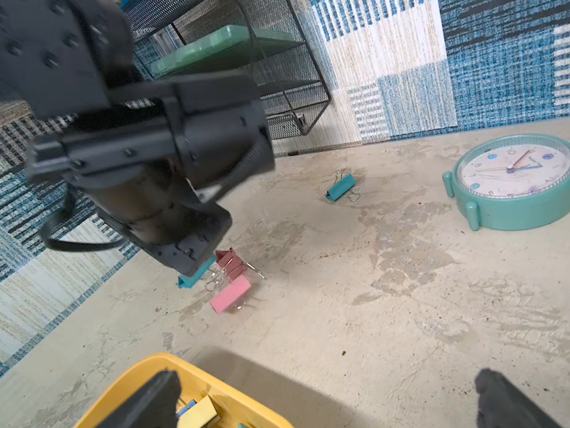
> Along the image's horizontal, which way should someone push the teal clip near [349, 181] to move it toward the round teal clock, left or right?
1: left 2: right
2
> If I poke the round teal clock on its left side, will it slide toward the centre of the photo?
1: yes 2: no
2
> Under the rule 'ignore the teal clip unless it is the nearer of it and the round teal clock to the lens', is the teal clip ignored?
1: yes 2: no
1
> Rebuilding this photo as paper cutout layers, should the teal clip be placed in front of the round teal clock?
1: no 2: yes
1
